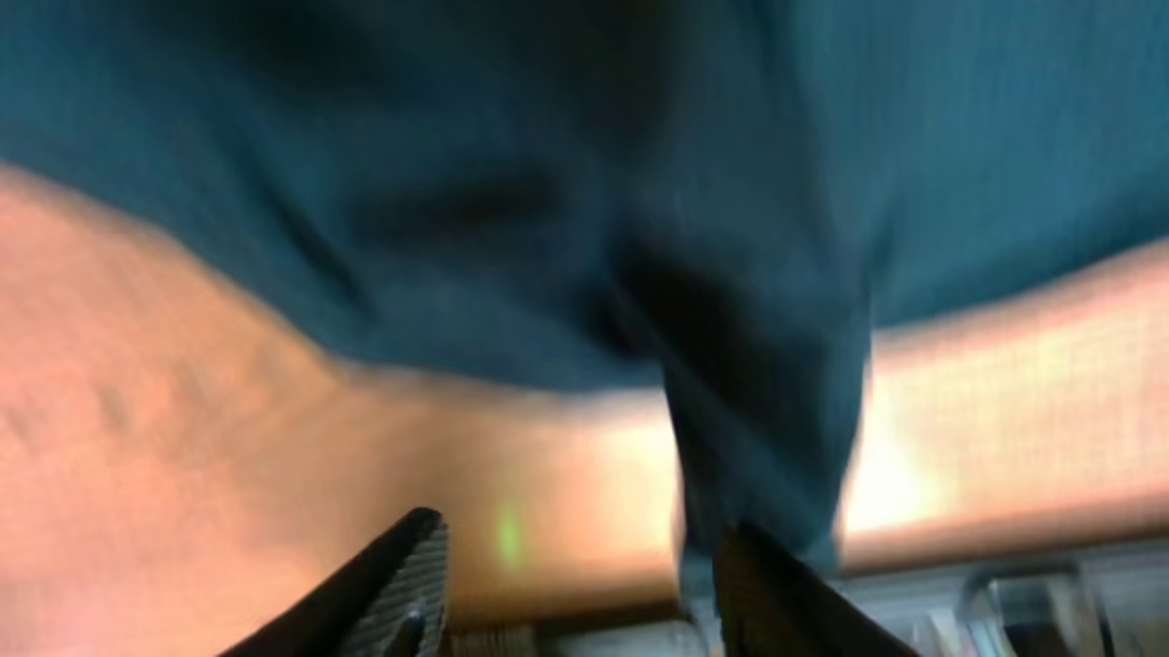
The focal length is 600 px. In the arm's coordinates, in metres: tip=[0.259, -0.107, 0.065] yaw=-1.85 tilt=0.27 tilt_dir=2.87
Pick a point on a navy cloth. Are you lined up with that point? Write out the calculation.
Navy cloth: at (561, 194)
Spot straight below the gripper: (583, 255)
Offset right in the image ≈ -0.005 m
Offset up in the image ≈ 0.018 m
Image right, in the arm's axes = (cos(yaw), sin(yaw)) = (cos(-1.85), sin(-1.85)) = (-0.276, -0.961)
Image up, in the arm's axes = (-sin(yaw), cos(yaw)) = (0.961, -0.276)
Move = offset right × image right + offset up × image up = -0.005 × (-0.276, -0.961) + 0.018 × (0.961, -0.276) = (0.019, 0.000) m
Target = tip + move = (0.259, -0.107) + (0.019, 0.000) = (0.278, -0.107) m
Distance to move = √(0.019² + 0.000²) = 0.019 m
Lined up (within 0.02 m)? 0.019 < 0.02, so yes
